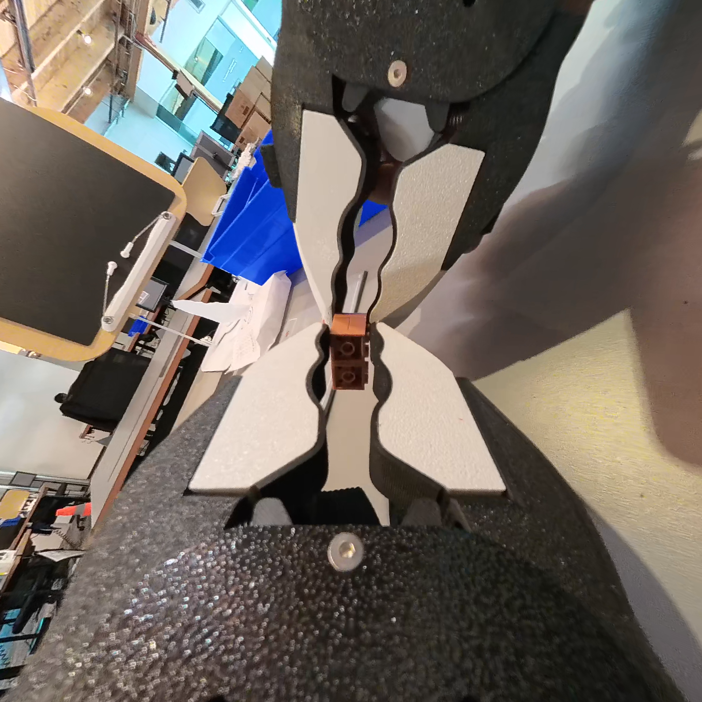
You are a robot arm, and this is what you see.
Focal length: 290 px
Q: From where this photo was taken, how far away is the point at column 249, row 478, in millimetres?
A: 64
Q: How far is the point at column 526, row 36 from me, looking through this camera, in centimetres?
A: 7.8
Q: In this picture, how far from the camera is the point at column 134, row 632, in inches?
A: 1.6
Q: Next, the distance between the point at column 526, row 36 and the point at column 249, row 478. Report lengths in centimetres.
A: 13.1
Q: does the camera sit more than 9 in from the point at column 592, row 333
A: no
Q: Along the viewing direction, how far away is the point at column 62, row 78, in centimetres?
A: 454.0
